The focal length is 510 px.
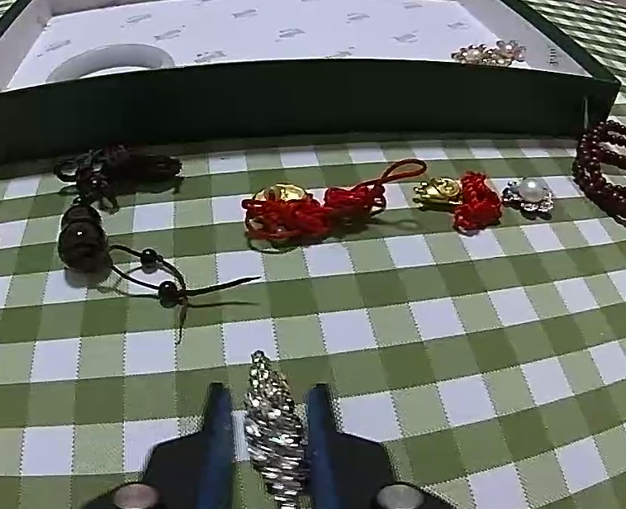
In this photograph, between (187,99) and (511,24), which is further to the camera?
(511,24)

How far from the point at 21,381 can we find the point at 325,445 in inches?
3.59

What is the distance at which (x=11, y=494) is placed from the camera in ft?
0.337

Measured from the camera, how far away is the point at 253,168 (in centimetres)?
19.9

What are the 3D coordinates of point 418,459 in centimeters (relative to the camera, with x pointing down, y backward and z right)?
(5.2, -12.2, 2.8)

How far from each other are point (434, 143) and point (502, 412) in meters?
0.129

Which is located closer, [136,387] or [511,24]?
[136,387]

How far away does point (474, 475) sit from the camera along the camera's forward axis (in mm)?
120

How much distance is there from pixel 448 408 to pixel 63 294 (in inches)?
4.82

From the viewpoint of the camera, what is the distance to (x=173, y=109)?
195 millimetres

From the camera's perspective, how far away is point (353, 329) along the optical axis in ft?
0.490

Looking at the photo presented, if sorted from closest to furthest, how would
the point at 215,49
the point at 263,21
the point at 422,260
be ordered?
the point at 422,260 < the point at 215,49 < the point at 263,21

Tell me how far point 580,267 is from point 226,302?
5.14 inches

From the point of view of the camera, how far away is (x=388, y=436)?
4.97 inches

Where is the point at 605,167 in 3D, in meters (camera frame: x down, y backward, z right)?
(-0.046, -0.229, 0.151)

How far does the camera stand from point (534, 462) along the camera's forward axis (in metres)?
0.122

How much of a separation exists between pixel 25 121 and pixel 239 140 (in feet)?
0.302

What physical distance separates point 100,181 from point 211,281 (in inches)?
2.50

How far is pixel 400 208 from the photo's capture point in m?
0.189

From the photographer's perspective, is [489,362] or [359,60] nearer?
[489,362]

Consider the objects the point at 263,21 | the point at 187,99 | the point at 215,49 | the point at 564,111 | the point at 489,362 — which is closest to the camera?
the point at 489,362

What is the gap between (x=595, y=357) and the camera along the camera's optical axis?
0.148 metres

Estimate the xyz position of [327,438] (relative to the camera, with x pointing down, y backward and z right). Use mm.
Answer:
(37, -98, 3)
